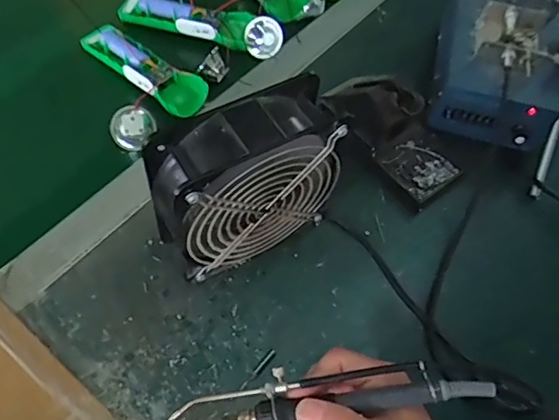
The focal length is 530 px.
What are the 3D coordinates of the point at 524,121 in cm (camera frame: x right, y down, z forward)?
(21.4, -7.7, 47.8)

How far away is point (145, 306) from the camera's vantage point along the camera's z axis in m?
0.443

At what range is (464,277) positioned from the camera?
0.465 meters

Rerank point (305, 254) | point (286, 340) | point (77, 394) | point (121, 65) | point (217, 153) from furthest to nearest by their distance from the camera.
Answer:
point (121, 65) → point (305, 254) → point (286, 340) → point (77, 394) → point (217, 153)

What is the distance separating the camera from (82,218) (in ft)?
1.569

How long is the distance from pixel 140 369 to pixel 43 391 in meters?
0.073

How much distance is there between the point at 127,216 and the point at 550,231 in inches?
14.87

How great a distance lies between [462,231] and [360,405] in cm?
21.8

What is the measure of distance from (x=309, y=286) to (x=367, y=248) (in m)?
0.065

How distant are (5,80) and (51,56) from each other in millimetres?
70

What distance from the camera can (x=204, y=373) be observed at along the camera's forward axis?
41.9 cm

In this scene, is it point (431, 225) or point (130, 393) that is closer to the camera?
point (130, 393)

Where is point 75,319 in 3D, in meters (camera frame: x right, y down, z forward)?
(-0.168, 0.090, 0.432)

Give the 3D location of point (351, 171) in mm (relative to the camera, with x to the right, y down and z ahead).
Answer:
(68, -36, 504)

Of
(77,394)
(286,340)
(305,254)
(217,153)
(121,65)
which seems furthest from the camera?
(121,65)

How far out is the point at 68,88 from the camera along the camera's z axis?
0.717 m

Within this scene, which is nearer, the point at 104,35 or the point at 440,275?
the point at 440,275

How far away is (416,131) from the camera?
527mm

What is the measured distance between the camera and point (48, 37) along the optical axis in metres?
0.693

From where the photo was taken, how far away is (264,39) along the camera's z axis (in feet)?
1.962

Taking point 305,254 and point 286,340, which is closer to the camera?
point 286,340

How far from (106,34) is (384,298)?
1.282ft

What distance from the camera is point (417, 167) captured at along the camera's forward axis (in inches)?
20.36
